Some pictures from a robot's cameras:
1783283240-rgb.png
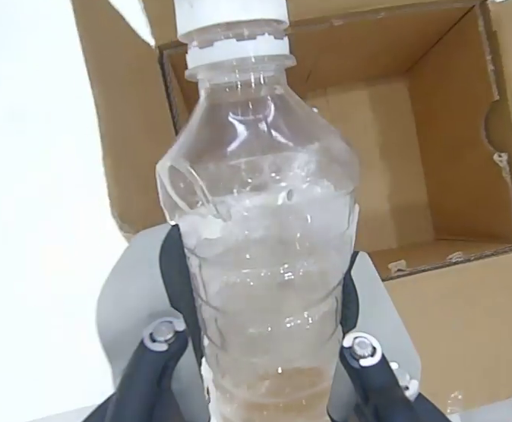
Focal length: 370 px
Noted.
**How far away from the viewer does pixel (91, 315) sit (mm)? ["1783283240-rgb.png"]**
470 millimeters

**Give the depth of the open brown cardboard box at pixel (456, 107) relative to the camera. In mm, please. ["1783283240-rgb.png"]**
397 millimeters

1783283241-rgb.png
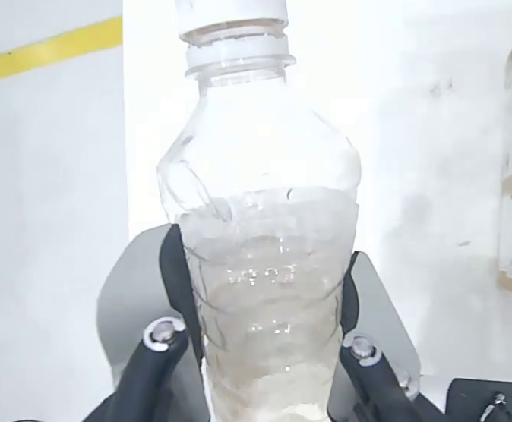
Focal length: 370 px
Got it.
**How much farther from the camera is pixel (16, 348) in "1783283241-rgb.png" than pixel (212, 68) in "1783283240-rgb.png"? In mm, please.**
1296 millimeters

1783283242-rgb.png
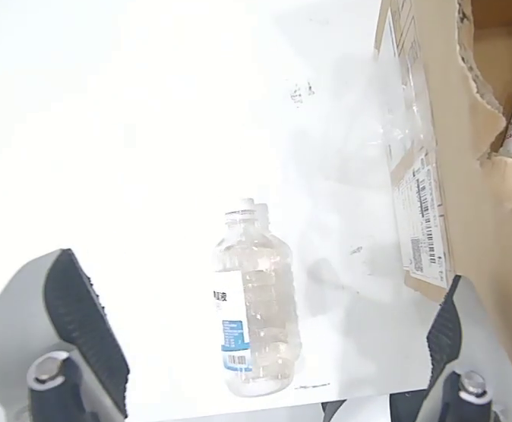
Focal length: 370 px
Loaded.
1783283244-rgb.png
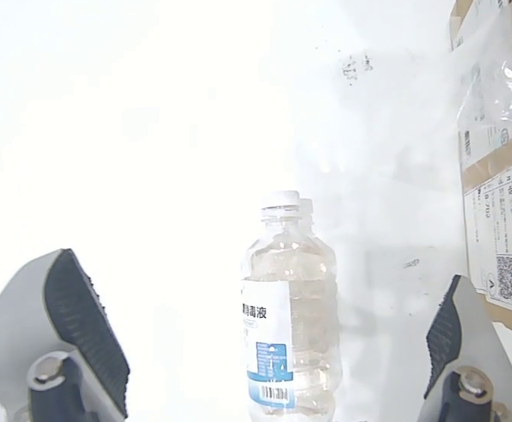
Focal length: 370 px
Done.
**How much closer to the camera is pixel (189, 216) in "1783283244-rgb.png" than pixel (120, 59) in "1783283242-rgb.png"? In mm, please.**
93 millimeters

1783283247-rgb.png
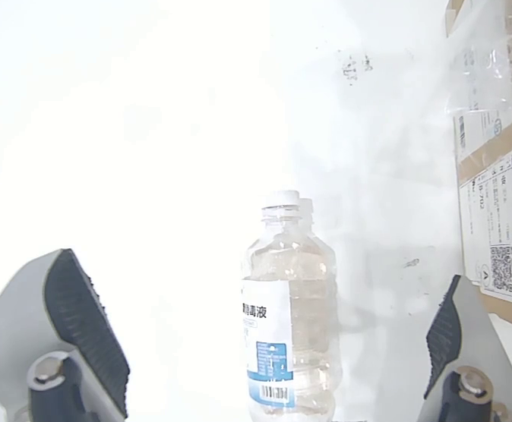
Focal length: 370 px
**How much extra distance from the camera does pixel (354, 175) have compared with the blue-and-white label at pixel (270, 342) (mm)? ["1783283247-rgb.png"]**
62 millimeters

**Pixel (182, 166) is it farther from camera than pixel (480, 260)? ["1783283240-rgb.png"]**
No

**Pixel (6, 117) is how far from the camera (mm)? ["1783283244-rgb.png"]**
386 millimeters

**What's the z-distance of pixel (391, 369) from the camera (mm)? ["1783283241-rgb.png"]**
83 millimeters

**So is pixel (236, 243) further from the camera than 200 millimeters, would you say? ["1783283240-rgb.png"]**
No

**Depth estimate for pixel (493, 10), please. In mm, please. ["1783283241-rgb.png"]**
385 millimeters

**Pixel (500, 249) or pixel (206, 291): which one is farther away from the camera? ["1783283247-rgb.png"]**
Pixel (206, 291)

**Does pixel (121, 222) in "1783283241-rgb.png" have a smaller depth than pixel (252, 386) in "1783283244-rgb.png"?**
No

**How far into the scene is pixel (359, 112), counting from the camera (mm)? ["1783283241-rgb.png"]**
428 millimeters

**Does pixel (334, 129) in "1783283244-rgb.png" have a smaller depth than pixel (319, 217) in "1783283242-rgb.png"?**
Yes

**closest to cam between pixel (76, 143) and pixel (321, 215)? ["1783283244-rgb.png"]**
Pixel (321, 215)

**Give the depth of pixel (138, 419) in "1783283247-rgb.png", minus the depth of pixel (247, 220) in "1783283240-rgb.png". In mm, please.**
237 millimeters

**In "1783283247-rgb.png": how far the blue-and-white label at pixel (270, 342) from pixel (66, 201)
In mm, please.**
251 millimeters

